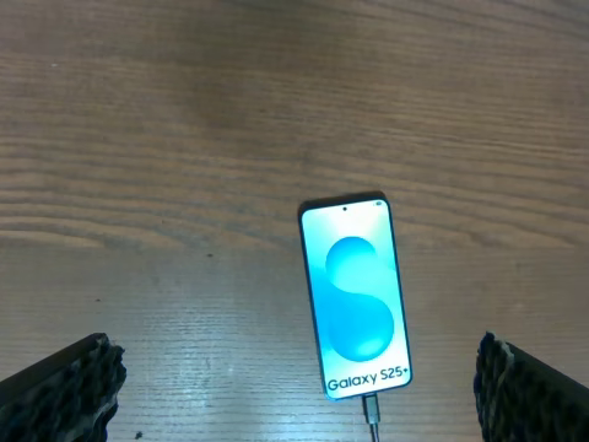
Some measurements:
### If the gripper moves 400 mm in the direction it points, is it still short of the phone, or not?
no

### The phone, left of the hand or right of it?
Right for the phone.

